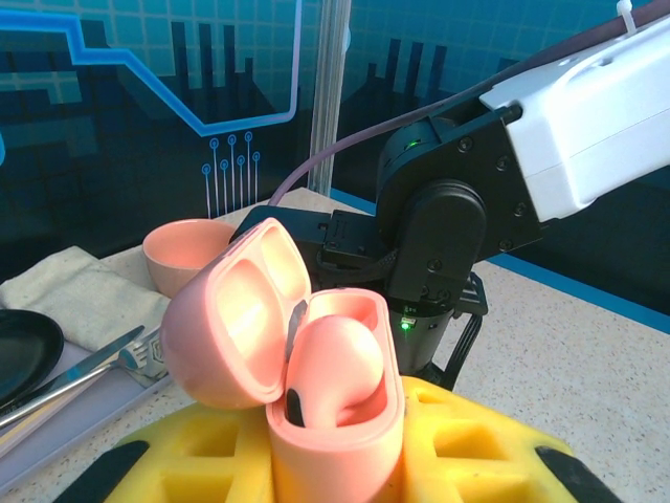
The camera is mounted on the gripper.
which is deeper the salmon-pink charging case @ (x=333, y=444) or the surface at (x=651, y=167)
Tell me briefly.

The surface at (x=651, y=167), by depth.

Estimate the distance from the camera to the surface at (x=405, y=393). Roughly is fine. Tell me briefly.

I'd estimate 7 cm.

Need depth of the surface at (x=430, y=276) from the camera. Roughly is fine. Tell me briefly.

18 cm from the camera.

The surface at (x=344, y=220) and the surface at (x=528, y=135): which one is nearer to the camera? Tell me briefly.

The surface at (x=528, y=135), I think.

